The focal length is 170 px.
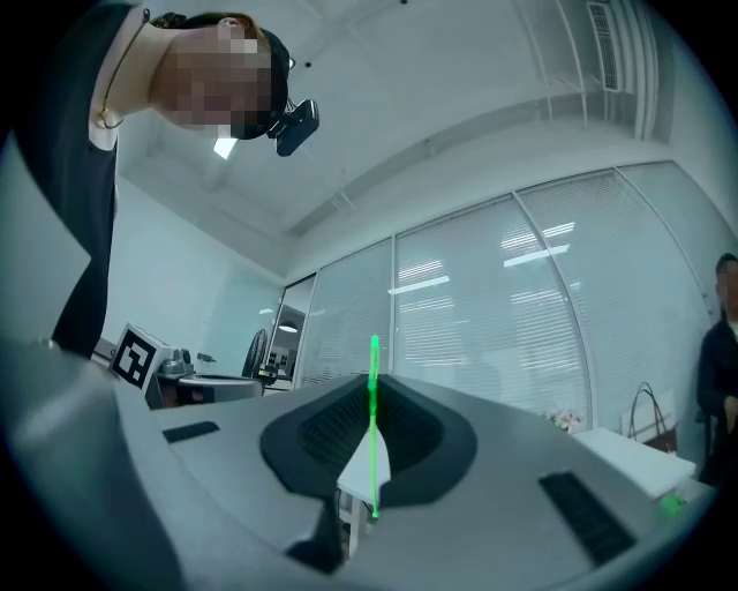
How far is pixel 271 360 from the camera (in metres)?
2.099

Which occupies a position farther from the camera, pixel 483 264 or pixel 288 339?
pixel 288 339

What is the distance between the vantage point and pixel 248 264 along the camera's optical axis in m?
2.179

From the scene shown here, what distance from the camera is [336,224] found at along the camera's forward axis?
233.0 centimetres

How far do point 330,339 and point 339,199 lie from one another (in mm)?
1922

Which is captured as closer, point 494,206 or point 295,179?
point 494,206

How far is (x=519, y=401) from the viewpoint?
23.18 inches

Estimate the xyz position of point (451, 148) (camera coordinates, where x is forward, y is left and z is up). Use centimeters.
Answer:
(161.4, -95.7, 172.3)

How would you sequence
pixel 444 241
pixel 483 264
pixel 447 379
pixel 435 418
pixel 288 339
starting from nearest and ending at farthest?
pixel 435 418 → pixel 447 379 → pixel 483 264 → pixel 444 241 → pixel 288 339

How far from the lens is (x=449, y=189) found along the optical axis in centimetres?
137.4

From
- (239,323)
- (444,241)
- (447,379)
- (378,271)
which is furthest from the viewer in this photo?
(239,323)

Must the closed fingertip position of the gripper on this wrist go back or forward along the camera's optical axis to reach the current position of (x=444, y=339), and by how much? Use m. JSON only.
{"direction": "forward", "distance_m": 0.839}

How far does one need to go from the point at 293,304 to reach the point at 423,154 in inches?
102.97

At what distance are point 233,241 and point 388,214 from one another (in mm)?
2192

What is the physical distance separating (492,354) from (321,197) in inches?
101.26

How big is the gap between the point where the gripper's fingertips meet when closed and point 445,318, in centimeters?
100.5

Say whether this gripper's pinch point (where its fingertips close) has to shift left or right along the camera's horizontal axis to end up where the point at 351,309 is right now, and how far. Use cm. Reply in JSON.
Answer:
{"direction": "left", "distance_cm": 16.4}

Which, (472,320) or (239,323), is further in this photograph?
(239,323)

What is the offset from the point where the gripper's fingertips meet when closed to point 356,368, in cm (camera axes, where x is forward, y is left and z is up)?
(108.6, 9.6, -49.5)

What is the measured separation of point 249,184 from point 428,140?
246.8 centimetres

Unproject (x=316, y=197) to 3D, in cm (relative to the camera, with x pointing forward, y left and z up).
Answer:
(222.3, 77.1, 133.8)

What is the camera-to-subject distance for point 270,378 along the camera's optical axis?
4.098 ft

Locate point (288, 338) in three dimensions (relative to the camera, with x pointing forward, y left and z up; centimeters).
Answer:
(231.4, 117.9, -66.0)

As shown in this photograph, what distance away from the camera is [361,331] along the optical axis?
4.301 ft

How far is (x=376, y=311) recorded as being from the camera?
1.311m

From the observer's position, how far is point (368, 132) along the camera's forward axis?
4.924 feet

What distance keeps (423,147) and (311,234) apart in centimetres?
205.7
